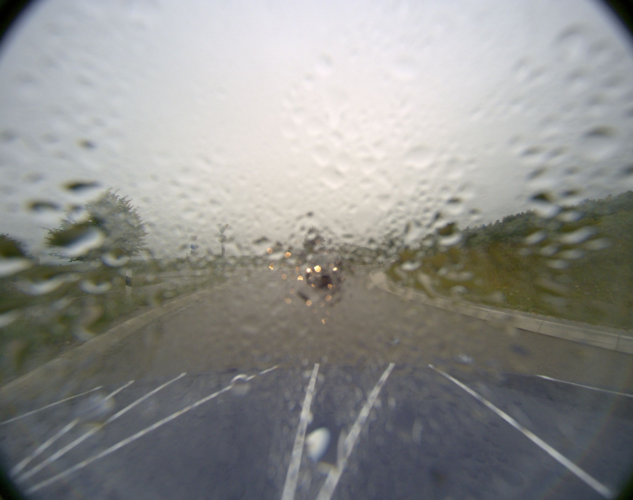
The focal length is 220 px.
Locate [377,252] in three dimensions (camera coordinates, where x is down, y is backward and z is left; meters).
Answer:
(0.02, -34.44, -9.29)

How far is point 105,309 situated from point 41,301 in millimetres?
3697

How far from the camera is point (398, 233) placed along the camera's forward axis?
1430 inches

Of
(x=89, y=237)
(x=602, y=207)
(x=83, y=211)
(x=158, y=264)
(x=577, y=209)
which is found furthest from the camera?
(x=577, y=209)

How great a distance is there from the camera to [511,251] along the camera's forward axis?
10.7 meters

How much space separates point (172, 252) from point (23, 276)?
8.12 m

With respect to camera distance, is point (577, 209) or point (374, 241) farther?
point (577, 209)

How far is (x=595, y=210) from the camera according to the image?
131ft

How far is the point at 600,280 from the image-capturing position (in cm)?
572

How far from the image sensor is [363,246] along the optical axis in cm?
4130

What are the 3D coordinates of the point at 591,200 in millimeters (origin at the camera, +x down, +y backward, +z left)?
(-10754, -46144, -56765)

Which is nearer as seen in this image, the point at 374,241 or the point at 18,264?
the point at 18,264

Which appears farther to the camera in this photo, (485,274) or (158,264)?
(158,264)

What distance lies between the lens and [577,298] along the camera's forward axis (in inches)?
210

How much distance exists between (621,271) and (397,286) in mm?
5871

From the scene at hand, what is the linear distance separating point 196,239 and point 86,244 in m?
6.50

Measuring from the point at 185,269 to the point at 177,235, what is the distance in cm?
1506

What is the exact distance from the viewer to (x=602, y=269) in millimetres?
6253

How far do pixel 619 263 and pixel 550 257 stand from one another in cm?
227

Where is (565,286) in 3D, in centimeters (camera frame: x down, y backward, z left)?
(90, -595, -662)

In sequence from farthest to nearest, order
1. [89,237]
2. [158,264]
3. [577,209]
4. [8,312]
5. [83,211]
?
[577,209]
[158,264]
[83,211]
[89,237]
[8,312]

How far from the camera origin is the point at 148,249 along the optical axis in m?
16.1

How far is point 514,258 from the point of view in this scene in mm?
8556
